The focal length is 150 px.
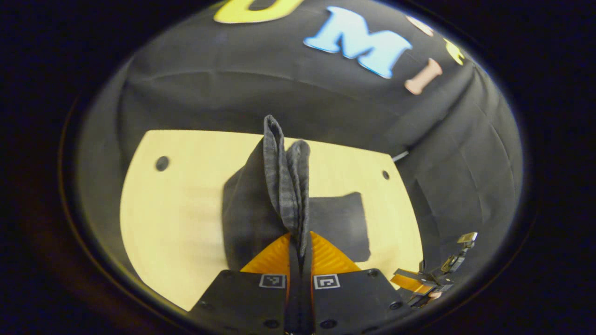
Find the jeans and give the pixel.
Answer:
[284,186]

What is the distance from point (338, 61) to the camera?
1.446 feet

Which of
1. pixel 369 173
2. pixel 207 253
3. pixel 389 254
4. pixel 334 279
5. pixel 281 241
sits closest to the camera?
pixel 334 279

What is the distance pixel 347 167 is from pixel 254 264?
1.586 ft

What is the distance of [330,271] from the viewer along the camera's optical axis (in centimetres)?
7.4

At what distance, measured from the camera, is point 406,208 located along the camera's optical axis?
1.676 feet

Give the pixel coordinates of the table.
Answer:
[172, 218]

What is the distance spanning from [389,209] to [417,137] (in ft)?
2.415

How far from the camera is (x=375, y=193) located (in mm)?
490

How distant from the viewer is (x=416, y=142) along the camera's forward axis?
0.798m

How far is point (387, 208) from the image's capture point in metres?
0.468

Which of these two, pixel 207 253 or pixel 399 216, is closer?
pixel 207 253

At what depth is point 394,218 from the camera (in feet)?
1.480

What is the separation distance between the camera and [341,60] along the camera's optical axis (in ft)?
1.436

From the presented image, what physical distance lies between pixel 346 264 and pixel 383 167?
0.654 metres

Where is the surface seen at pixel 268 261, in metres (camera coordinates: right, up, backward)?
(-0.021, -0.075, -0.088)

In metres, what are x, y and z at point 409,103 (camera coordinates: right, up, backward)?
(0.635, 0.429, -0.592)

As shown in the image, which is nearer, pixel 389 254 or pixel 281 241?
pixel 281 241

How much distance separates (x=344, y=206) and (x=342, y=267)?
348mm
